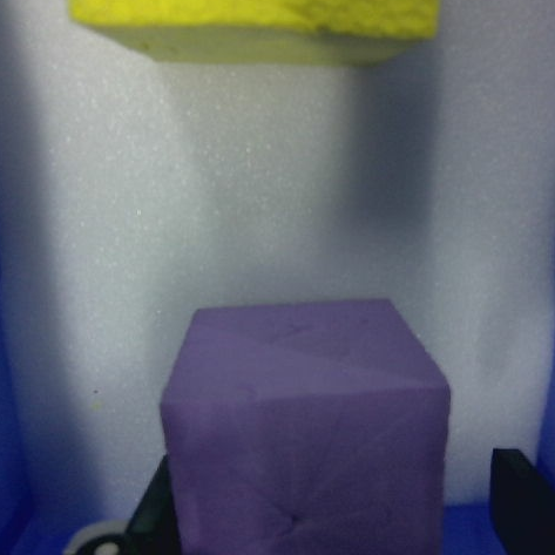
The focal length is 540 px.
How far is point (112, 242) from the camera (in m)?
0.160
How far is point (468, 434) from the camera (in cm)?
18.2
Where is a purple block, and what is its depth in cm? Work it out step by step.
Location: (304, 425)
Edge pixels: (163, 427), (447, 427)
Apparent span = 447 - 163 = 284 px
Physical span ≈ 5.9 cm
Depth = focal length × physical span / apparent span = 540 × 5.9 / 284 = 11.2 cm
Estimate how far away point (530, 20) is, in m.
0.148
